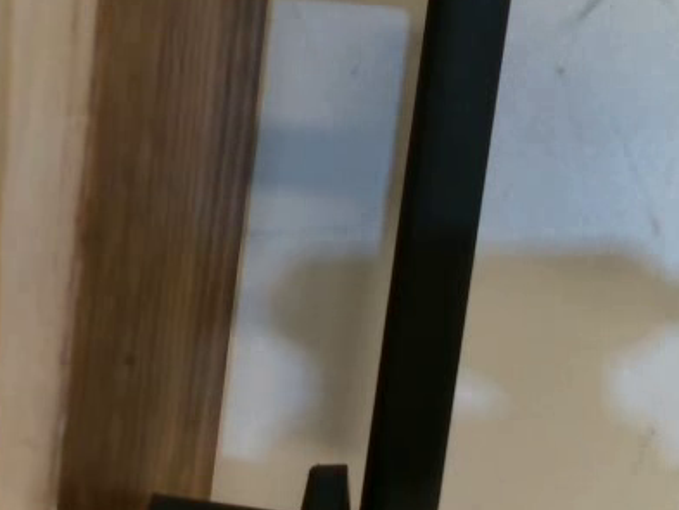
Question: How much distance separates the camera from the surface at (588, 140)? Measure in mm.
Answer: 256 mm

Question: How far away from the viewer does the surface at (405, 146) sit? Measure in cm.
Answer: 26.2 cm

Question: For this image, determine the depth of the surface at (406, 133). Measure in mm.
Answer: 262 mm

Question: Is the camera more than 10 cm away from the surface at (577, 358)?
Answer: Yes

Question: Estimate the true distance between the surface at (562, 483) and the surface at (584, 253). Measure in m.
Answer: 0.058 m

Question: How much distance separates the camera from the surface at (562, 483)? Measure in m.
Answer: 0.257 m

